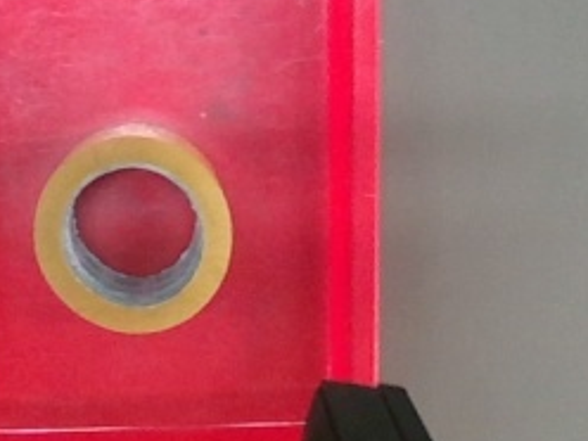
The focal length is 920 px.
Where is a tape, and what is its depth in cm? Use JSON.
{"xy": [138, 304], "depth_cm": 52.1}
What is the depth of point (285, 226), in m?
0.556
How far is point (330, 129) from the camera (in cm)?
54.6
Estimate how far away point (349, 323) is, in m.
0.546
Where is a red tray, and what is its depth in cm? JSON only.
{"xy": [143, 100], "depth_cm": 54.6}
